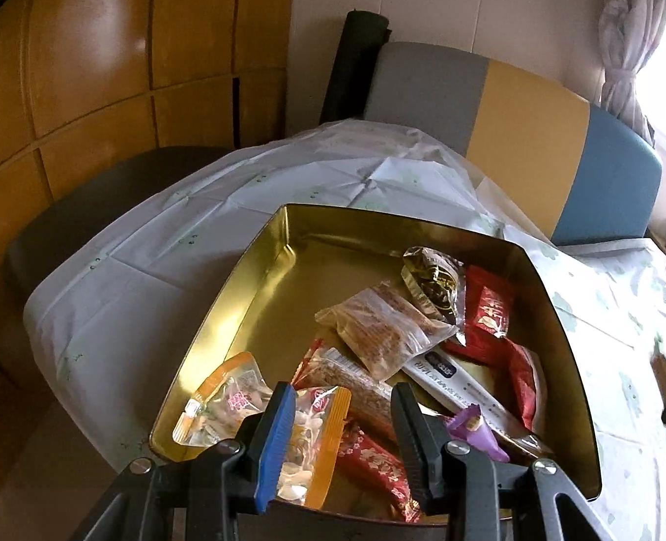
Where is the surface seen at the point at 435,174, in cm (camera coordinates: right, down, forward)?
(21.1, -20.6, 58.7)

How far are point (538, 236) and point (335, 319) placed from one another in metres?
0.839

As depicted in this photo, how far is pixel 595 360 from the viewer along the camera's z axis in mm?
240

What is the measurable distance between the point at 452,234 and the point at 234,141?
1073 mm

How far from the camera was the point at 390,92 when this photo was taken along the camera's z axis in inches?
35.07

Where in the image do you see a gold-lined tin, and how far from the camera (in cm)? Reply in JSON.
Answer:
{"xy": [261, 280], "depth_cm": 28.5}

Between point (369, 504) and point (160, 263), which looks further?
point (160, 263)

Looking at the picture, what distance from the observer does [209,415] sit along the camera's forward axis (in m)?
0.148

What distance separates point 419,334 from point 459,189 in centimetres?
49.8

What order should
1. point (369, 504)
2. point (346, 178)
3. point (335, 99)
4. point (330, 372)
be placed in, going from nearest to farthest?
point (369, 504)
point (330, 372)
point (346, 178)
point (335, 99)

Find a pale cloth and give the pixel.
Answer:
[610,310]

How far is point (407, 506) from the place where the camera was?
12.7 cm

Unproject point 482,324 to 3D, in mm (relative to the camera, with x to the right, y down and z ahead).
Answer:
(129, 44, 235)

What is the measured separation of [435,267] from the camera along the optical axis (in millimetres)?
251

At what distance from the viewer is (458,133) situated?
84.3cm

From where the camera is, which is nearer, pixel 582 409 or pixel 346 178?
pixel 582 409

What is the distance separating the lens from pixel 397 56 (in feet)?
2.732

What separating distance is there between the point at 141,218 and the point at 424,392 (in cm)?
43.8

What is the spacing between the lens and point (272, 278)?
0.965ft
